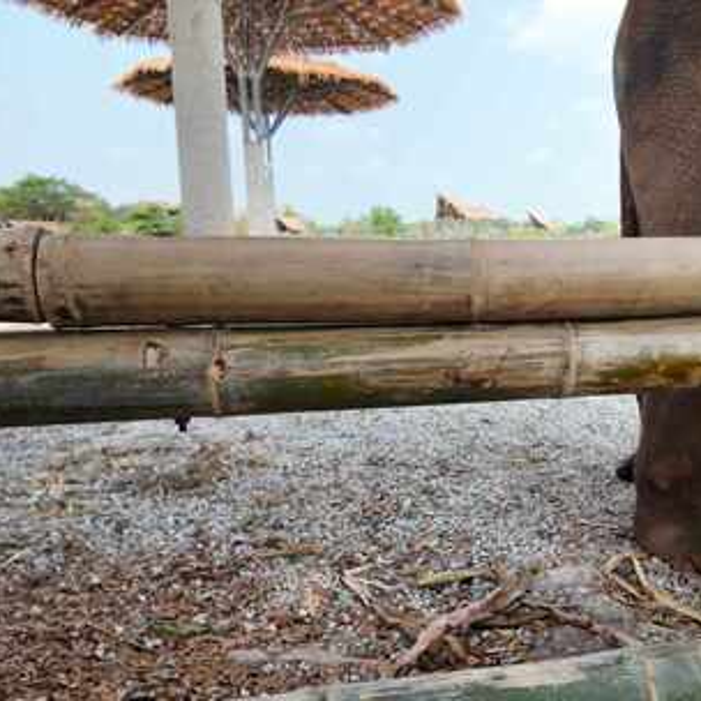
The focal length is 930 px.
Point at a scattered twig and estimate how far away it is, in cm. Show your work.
Pixel: (464, 619)
Opposite edges: (393, 662), (526, 579)
Apparent size = sqrt((526 - 393)**2 + (662 - 579)**2) = 157 px
True size ~ 31.1 cm
Depth = focal length * true size / apparent size = 930 * 31.1 / 157 = 184.2 cm
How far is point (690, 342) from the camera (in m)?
1.241
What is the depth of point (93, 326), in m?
1.135
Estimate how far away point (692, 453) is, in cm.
203.8
